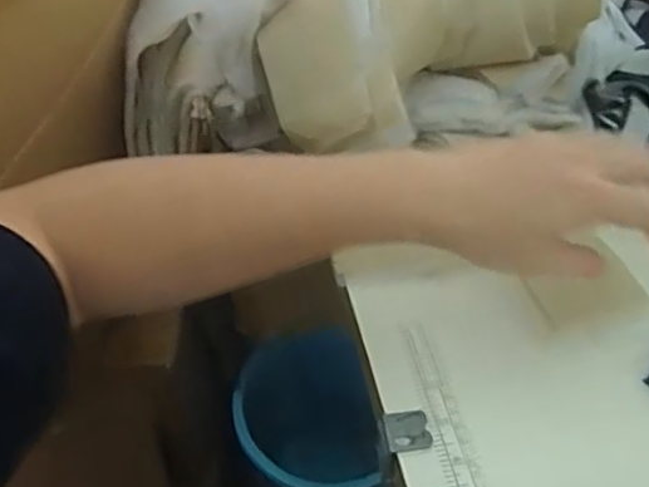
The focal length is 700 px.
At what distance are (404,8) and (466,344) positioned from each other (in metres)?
0.26

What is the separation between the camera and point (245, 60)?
0.57 m

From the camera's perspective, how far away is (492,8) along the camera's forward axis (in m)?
0.57

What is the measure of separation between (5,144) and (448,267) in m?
0.33

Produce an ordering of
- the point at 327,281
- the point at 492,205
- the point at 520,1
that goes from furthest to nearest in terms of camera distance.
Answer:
the point at 327,281, the point at 520,1, the point at 492,205

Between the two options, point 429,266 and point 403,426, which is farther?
point 429,266

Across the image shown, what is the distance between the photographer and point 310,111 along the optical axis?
1.669 ft

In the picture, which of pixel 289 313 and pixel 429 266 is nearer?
pixel 429 266

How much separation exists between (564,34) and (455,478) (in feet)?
1.23

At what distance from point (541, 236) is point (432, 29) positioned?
0.24 metres

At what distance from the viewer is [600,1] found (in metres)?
0.56

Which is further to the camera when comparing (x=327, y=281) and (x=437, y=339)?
(x=327, y=281)

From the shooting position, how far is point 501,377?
48.6 centimetres

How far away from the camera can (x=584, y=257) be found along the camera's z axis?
0.40 m

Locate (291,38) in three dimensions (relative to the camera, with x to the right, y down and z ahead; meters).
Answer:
(-0.026, -0.160, 0.548)

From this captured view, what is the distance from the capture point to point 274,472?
0.94m

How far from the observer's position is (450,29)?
54.6 cm

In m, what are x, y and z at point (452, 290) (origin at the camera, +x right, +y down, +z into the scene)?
(0.091, 0.034, 0.505)

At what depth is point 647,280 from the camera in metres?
0.50

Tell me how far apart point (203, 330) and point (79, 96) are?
0.40 m

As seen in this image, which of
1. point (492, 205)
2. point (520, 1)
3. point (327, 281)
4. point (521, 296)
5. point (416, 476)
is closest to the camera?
point (492, 205)

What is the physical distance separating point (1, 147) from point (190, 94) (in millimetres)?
172

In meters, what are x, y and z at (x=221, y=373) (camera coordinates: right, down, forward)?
(-0.140, 0.176, 0.944)
